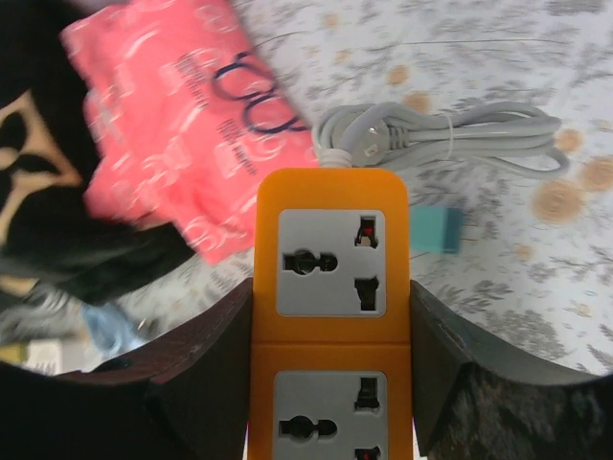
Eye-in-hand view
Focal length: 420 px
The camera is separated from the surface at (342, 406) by 0.121 metres.
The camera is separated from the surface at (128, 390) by 0.053 metres.
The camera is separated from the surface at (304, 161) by 0.405 metres.
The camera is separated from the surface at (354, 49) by 0.442 metres.
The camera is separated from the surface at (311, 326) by 0.126 metres.
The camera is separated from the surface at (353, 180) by 0.126 metres.
